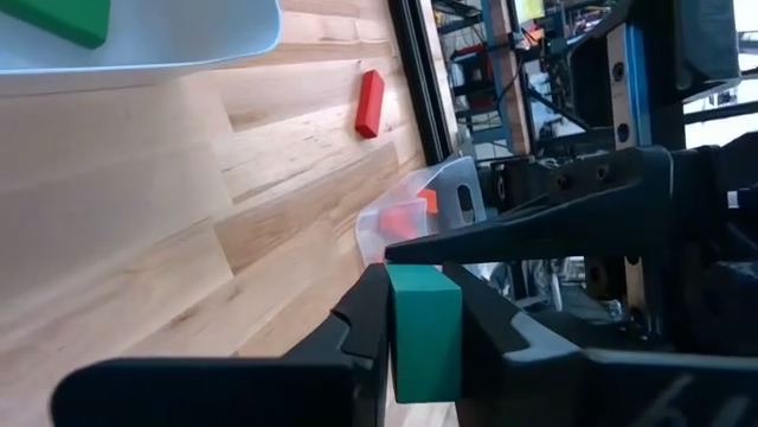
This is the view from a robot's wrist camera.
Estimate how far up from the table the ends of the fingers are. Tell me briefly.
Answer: I'd estimate 0.172 meters.
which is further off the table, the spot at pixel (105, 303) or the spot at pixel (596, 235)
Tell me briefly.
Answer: The spot at pixel (596, 235) is higher.
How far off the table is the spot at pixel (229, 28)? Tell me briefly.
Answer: Its height is 0.053 meters.
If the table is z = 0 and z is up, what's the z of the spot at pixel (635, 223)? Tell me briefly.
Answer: It's 0.229 meters up.
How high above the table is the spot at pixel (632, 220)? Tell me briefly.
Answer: Its height is 0.228 meters.
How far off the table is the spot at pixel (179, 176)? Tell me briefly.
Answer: It's 0.000 meters up.
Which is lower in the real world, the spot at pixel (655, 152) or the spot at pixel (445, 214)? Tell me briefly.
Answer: It's the spot at pixel (445, 214).
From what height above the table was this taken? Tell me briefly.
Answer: It's 0.221 meters up.
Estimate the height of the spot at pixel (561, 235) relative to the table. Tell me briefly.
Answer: It's 0.207 meters up.
